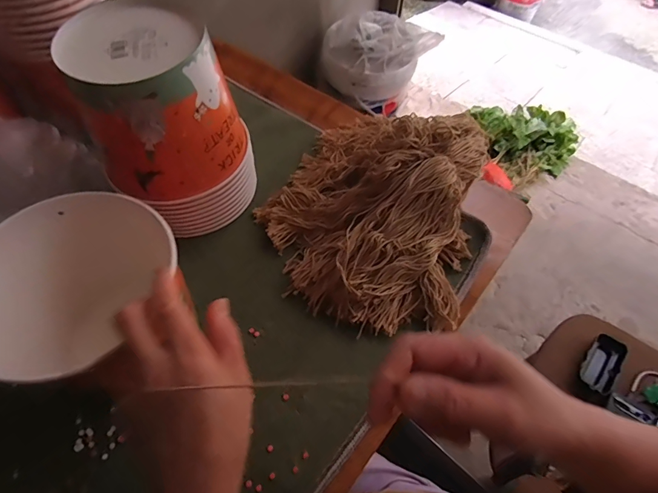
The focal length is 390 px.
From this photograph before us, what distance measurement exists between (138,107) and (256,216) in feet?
0.616

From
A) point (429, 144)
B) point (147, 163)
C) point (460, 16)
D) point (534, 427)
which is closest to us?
point (534, 427)

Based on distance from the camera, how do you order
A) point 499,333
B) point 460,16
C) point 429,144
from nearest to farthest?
point 429,144 < point 499,333 < point 460,16

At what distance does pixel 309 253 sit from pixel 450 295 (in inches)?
6.29

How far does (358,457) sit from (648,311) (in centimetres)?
125.8

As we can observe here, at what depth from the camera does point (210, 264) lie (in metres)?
0.451

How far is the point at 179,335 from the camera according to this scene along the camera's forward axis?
24.0 cm

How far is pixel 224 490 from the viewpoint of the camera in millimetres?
224

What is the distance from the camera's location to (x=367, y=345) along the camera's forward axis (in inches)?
15.83

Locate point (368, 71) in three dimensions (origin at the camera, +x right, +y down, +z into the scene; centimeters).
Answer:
(11.2, -50.9, 116.0)

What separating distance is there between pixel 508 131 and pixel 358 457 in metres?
1.350

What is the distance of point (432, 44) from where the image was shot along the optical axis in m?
1.175

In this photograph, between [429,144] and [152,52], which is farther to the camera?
[429,144]

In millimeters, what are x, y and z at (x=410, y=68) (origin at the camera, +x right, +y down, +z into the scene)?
(252, -554, 1244)

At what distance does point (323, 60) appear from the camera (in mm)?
1236

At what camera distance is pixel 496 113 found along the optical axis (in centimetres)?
146.2

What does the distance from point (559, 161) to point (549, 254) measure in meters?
0.392

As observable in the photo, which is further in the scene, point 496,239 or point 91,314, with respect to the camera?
point 496,239

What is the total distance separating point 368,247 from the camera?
1.328 ft

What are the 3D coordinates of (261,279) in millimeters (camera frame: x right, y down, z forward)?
(-78, 39, 442)

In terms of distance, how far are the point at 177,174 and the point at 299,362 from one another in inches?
8.88

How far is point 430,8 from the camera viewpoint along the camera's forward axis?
7.793 feet
